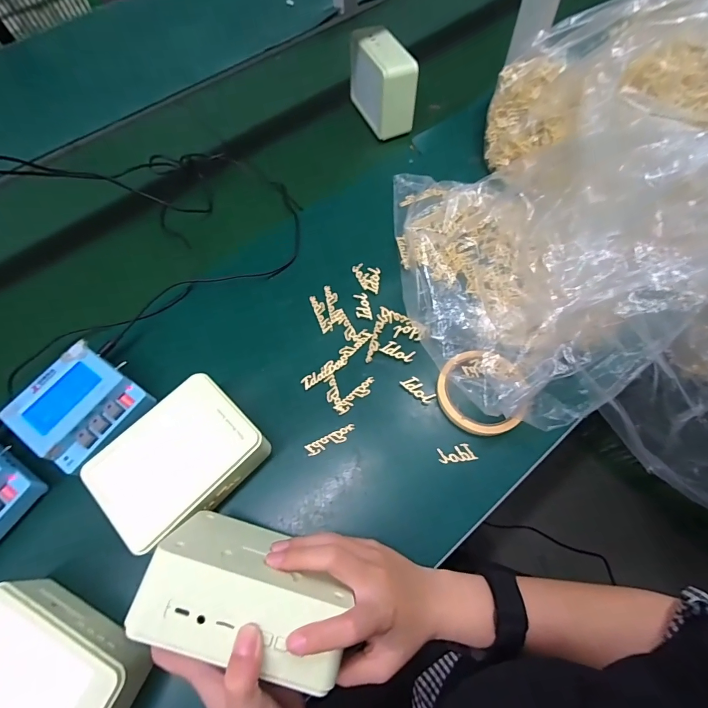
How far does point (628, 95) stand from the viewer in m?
0.421

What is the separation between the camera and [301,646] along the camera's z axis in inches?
9.15

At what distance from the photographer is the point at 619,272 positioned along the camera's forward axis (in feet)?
1.022

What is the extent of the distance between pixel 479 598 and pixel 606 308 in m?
0.264

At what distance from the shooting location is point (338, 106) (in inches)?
26.31

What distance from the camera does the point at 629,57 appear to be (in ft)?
1.261

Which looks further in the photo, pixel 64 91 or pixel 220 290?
pixel 64 91

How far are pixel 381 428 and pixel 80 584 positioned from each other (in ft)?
1.085

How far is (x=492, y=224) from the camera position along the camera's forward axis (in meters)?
0.493

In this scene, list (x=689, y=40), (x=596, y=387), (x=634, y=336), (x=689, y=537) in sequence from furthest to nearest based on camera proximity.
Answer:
(x=689, y=537) → (x=689, y=40) → (x=634, y=336) → (x=596, y=387)

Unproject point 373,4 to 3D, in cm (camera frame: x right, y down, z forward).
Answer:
(4.4, -77.4, 83.6)

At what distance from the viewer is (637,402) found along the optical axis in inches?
16.62

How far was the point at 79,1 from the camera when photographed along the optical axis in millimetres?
1353

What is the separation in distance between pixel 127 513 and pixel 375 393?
0.257 metres

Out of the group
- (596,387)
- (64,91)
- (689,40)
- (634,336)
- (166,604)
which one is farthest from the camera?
(64,91)

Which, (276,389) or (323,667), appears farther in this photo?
(276,389)

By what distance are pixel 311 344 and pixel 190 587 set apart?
27.0 centimetres

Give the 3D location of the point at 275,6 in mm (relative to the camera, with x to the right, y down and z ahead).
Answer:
(-175, -782, 849)

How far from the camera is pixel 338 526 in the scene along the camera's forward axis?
36.9 centimetres

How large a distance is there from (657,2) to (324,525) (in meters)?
0.789

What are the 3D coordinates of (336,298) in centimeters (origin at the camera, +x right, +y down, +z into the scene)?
(-2.2, -7.0, 47.6)

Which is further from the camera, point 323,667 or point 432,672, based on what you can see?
point 432,672

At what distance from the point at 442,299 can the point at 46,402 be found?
0.423 meters
